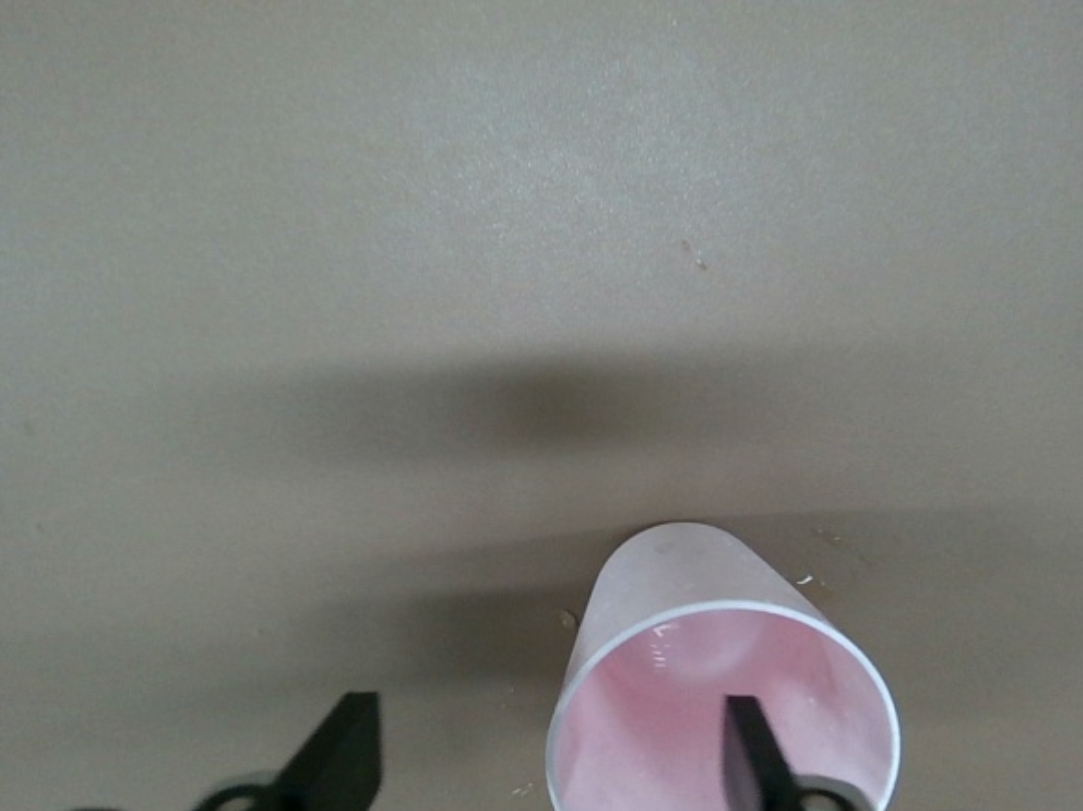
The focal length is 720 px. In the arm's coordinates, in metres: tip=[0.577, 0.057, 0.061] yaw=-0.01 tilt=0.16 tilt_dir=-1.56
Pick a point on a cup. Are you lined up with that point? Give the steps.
Cup: pixel (673, 592)
Where the gripper would land: (552, 722)
Error right in the picture: about 0.027 m
Error up in the picture: about 0.032 m
Picture right, in the arm's axes = (cos(yaw), sin(yaw)) = (cos(-0.01), sin(-0.01)) = (1.000, -0.010)
Picture up, in the arm's axes = (-sin(yaw), cos(yaw)) = (0.010, 1.000)
Move = error right * picture right + error up * picture up = 0.027 * (1.000, -0.010) + 0.032 * (0.010, 1.000) = (0.027, 0.032) m
Goal = tip + move = (0.577, 0.057) + (0.027, 0.032) = (0.604, 0.089) m
Length of the move = sqrt(0.027^2 + 0.032^2) = 0.042 m
Lined up (within 0.02 m)? 0.042 >= 0.02, so no
